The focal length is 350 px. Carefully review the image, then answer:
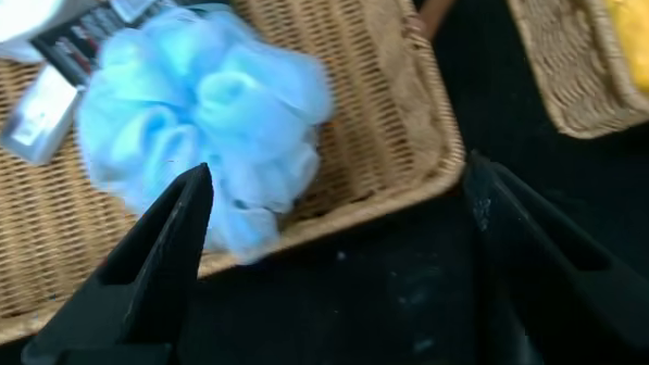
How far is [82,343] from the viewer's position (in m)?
0.06

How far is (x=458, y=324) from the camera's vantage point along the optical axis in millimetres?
265

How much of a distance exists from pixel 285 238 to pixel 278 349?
4.25 inches

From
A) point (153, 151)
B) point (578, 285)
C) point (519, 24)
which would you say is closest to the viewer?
point (578, 285)

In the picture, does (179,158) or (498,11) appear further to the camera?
(498,11)

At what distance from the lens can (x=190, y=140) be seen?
0.16m

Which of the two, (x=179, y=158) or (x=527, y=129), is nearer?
(x=179, y=158)

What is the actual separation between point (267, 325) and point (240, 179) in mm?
137

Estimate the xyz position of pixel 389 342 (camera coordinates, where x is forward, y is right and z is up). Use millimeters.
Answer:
(262, 48, -119)

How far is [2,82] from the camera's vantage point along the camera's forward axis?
0.857 ft

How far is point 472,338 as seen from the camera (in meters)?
0.26

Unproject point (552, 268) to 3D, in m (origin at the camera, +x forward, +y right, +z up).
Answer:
(0.081, 0.052, -0.020)

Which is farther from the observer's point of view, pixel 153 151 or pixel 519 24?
pixel 519 24

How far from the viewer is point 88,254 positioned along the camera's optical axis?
255 mm

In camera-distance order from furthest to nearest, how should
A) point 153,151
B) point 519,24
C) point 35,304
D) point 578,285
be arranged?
1. point 519,24
2. point 35,304
3. point 153,151
4. point 578,285

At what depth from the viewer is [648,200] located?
0.911ft

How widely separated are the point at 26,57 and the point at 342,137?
0.24 meters

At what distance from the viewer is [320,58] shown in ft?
0.90

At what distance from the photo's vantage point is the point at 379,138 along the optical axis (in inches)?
10.65

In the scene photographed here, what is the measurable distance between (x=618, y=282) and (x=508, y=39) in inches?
10.39

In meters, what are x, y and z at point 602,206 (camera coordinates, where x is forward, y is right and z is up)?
(0.276, 0.213, -0.019)

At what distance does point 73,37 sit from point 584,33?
1.109ft

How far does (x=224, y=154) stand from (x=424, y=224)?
0.543 feet
